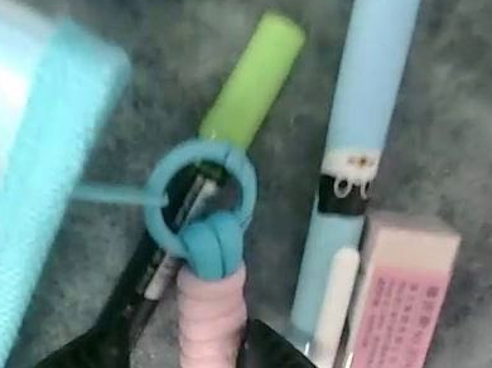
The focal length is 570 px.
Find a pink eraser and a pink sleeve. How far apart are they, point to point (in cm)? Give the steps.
Pink eraser: pixel (404, 325), depth ≈ 12.4 cm
Pink sleeve: pixel (213, 325), depth ≈ 12.1 cm
Offset in the image plane ≈ 4.2 cm
Depth offset = 12.4 − 12.1 = 0.3 cm
Straight-line distance = √(offset in the image plane² + depth offset²) = √(4.2² + 0.3²) = 4.2 cm
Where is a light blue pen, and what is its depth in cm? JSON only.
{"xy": [366, 135], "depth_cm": 11.4}
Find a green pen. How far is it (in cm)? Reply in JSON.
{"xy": [252, 78], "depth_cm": 11.4}
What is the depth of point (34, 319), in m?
0.138
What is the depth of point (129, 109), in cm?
12.1
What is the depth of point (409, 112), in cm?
11.7
